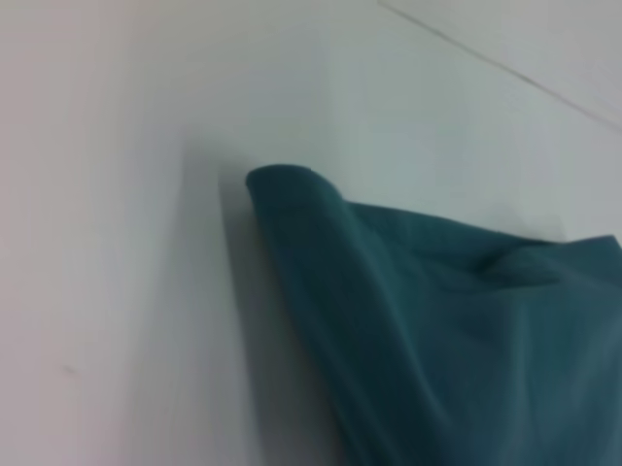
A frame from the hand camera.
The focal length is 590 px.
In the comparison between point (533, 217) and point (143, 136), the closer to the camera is point (143, 136).
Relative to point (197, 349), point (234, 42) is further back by 66 mm.
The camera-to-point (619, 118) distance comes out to 564 mm.
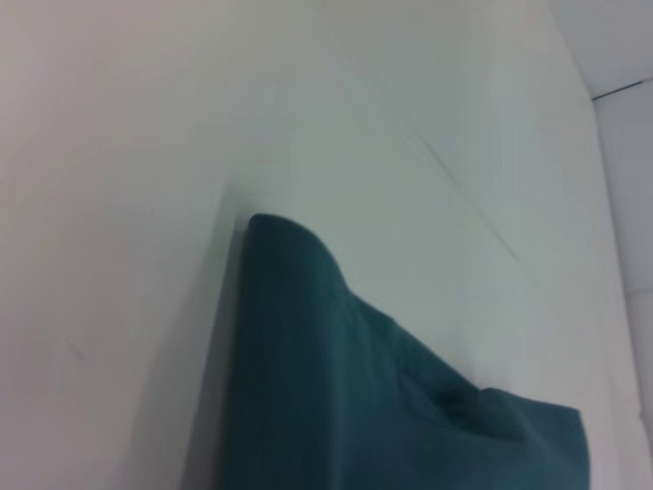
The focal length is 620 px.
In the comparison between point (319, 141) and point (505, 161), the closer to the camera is point (319, 141).
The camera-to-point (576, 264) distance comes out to 701 mm.
